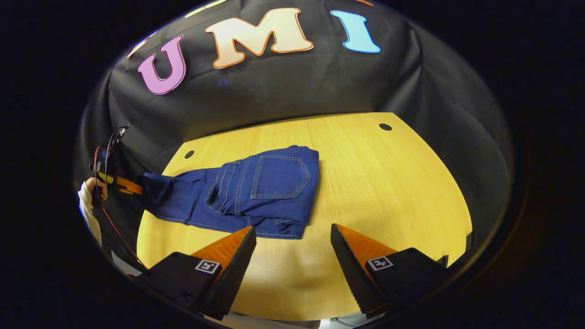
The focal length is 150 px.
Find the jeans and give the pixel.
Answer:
(256, 192)

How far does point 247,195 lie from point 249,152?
8.88 inches

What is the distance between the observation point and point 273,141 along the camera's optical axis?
51.4cm

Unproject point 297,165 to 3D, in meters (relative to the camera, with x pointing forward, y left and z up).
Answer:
(0.334, -0.010, 0.009)

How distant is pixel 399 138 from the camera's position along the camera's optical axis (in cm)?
43.3

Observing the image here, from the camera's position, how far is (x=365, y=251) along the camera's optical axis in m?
0.09

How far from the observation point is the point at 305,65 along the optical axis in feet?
1.31

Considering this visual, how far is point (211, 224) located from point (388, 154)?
0.55 meters

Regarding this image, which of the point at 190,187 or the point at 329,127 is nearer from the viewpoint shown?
the point at 190,187

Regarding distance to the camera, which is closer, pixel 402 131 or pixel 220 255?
pixel 220 255

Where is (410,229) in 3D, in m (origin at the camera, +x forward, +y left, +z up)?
(0.221, -0.263, -0.154)

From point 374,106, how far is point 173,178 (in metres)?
0.94

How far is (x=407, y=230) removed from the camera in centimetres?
22.1

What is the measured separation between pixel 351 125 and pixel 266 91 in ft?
1.17

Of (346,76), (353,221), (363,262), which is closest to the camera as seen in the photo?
(363,262)

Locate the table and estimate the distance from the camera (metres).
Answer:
(389, 183), 0.319 metres

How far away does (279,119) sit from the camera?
1.957 ft

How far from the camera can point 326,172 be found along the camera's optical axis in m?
0.38

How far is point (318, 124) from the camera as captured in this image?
1.821ft
